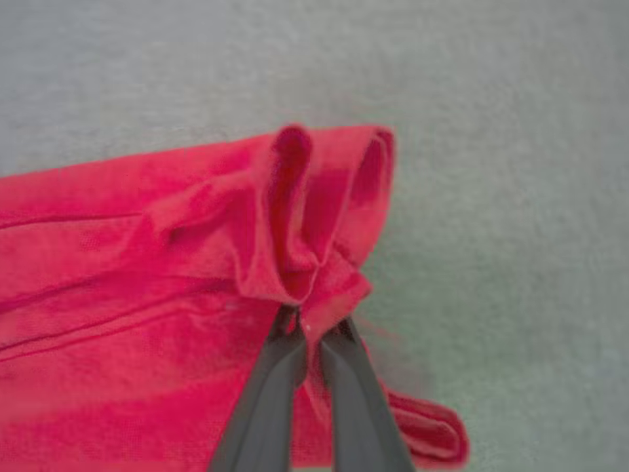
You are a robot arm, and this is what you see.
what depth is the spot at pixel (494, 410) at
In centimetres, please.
Somewhere near 14.7 cm.
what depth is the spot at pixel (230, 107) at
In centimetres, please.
Somewhere near 16.7 cm.
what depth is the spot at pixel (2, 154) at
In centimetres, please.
Somewhere near 16.7 cm.
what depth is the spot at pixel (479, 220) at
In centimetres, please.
Somewhere near 15.6 cm.
